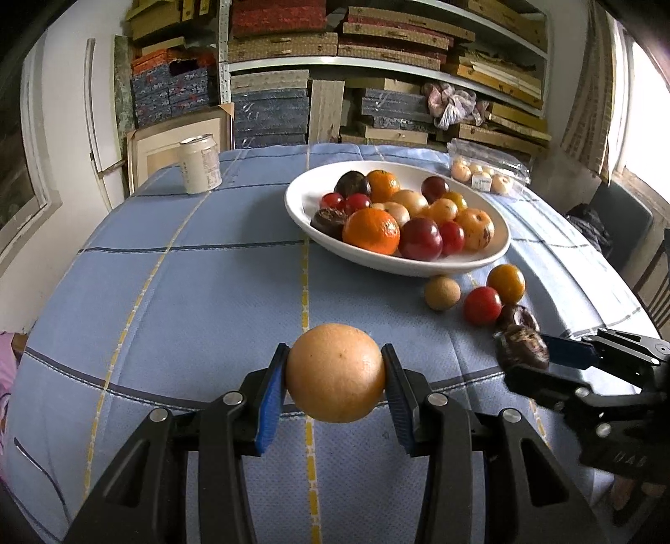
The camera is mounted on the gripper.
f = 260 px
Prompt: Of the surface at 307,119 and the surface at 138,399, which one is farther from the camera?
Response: surface at 307,119

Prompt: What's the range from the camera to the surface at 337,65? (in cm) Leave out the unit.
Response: 91.4

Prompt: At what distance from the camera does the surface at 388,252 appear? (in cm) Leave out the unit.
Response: 19.4

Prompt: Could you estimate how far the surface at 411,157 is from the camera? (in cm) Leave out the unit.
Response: 50.4

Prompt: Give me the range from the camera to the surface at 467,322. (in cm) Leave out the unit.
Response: 18.5

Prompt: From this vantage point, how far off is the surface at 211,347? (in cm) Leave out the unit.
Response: 16.1

